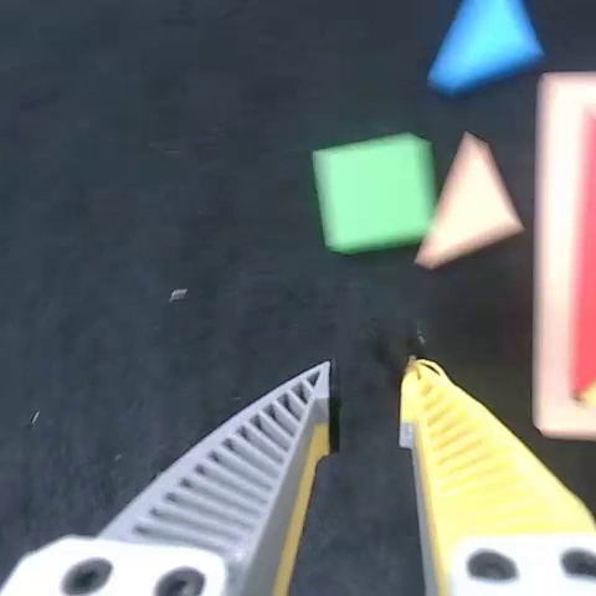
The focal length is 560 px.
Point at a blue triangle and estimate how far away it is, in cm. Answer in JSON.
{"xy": [484, 49], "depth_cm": 19.0}
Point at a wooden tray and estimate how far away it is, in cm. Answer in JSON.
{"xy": [554, 247], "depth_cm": 18.4}
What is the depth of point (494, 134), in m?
0.195
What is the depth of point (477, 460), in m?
0.099
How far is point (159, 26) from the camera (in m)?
0.212
